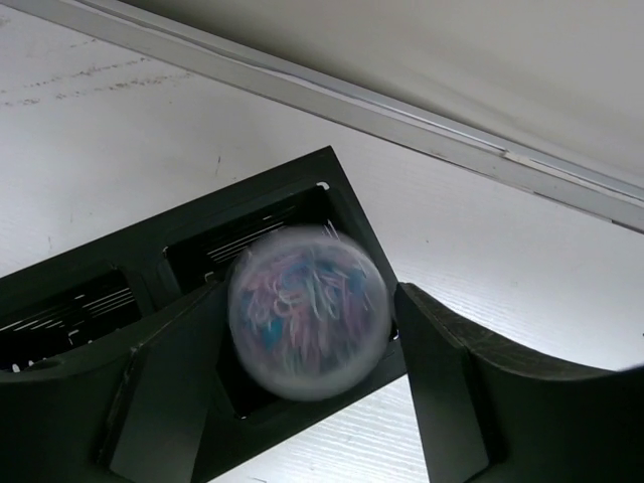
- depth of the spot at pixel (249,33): 14 in.
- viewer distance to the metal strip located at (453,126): 14 in.
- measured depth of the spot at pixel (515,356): 3 in.
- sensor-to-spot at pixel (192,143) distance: 12 in.
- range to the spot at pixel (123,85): 12 in.
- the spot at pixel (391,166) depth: 13 in.
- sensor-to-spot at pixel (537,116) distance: 12 in.
